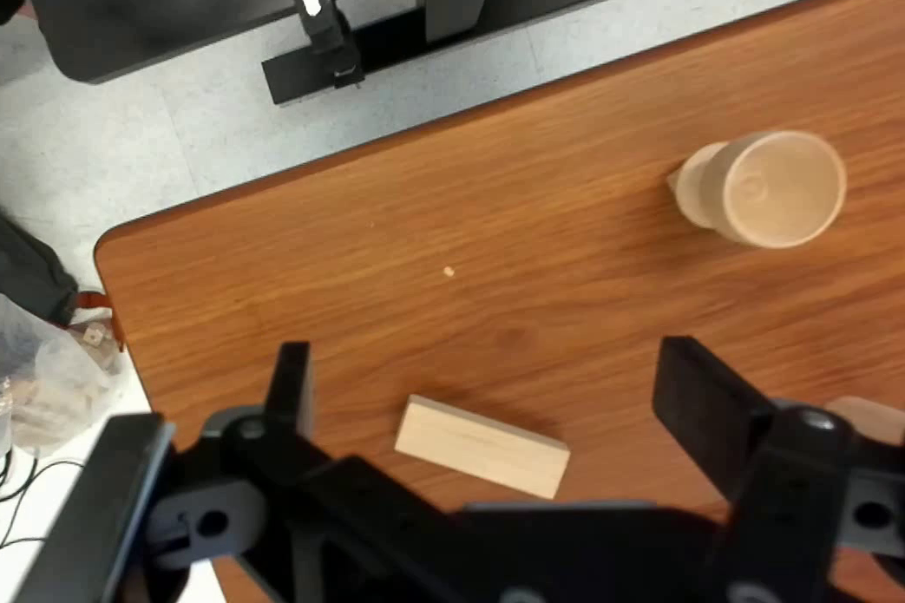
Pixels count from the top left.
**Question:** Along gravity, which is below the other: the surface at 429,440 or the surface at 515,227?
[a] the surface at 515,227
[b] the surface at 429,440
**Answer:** a

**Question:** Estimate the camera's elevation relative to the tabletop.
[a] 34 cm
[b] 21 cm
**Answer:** a

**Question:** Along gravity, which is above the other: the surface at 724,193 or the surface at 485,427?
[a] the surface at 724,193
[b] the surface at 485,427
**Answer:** a

